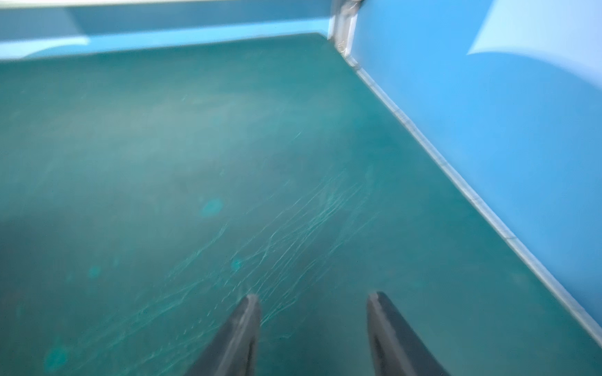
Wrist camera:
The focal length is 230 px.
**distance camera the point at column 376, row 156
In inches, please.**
10.3 inches.

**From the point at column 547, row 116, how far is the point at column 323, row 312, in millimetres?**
251 millimetres.

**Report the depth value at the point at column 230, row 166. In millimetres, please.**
240 millimetres.

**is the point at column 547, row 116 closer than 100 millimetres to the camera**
No.

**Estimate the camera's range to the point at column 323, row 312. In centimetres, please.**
16.6 centimetres.

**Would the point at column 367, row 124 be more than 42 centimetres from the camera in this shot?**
No.

